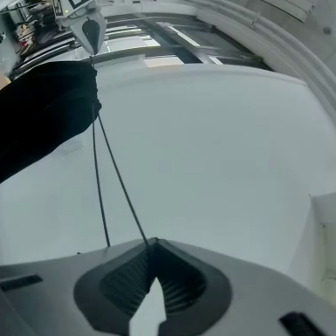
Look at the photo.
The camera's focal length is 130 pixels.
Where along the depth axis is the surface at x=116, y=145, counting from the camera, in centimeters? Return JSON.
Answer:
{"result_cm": 52.4}
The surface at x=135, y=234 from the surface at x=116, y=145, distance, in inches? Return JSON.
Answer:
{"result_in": 14.2}
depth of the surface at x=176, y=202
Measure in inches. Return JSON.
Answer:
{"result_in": 19.0}
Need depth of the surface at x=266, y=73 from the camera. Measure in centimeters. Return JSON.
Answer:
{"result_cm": 104.7}
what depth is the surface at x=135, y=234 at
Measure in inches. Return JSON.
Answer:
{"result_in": 16.5}
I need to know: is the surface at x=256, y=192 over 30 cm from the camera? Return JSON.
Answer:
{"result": true}
